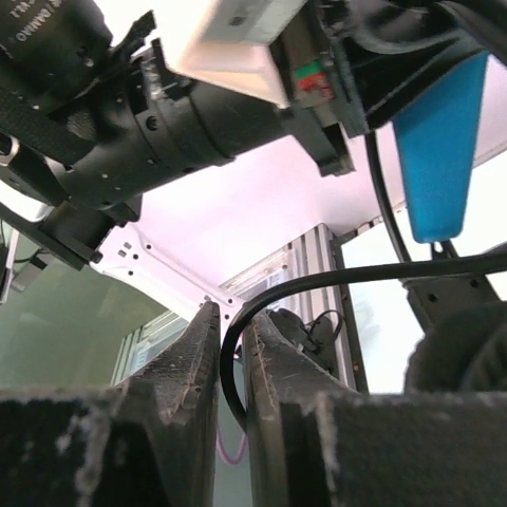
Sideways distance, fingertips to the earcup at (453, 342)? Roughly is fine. right 10 centimeters
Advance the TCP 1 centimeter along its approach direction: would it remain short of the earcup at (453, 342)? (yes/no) yes
